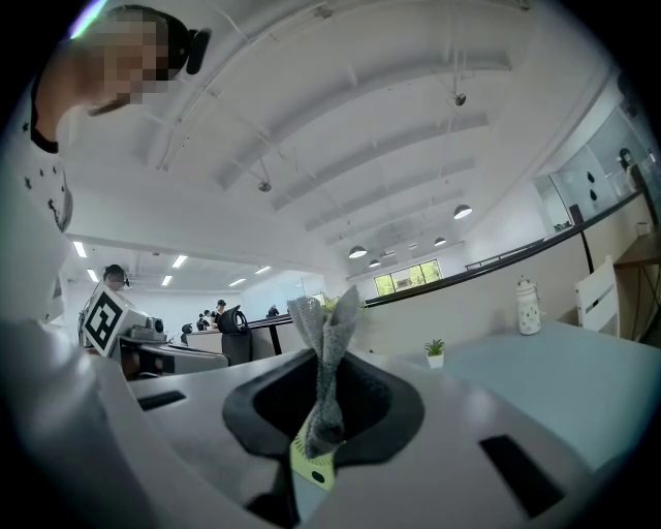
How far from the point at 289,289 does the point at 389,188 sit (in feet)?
14.958

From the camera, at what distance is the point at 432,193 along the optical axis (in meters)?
3.965

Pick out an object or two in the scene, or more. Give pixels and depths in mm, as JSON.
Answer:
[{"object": "crumpled grey cloth", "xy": [323, 361], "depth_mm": 90}]

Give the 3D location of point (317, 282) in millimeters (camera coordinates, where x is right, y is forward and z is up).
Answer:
(-450, 5465, -471)

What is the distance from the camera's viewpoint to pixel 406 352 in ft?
1.818

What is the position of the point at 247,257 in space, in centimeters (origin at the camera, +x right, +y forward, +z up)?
(-166.3, 290.2, 23.2)

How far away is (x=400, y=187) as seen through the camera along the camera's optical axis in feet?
12.132

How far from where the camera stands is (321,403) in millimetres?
88

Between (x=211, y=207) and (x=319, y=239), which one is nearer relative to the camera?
(x=211, y=207)

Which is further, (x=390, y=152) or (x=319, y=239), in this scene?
(x=319, y=239)

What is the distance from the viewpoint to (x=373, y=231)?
18.220 feet

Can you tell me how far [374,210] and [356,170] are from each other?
1.611 m

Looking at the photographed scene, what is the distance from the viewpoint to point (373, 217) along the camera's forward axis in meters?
4.804

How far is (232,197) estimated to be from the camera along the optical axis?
107.22 inches

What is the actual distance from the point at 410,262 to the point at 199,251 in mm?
6041

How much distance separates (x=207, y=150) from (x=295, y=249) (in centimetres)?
308.1

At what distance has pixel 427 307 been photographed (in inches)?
21.46

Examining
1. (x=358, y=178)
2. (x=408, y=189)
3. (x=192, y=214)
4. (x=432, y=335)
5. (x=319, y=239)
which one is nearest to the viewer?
(x=432, y=335)
